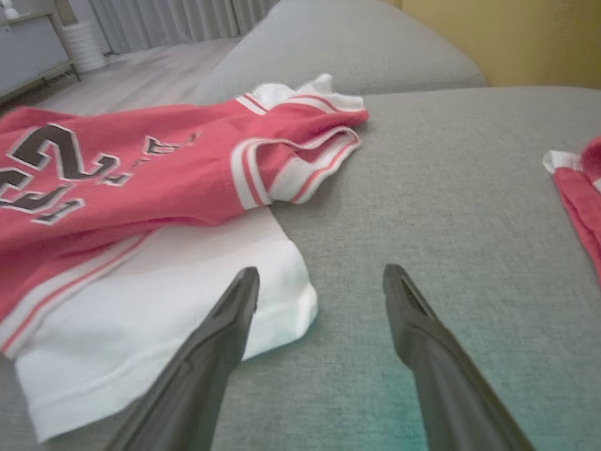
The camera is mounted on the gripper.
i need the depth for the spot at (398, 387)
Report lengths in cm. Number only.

11.4

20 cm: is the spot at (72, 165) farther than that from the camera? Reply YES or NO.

YES

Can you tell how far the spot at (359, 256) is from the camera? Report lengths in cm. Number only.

16.1

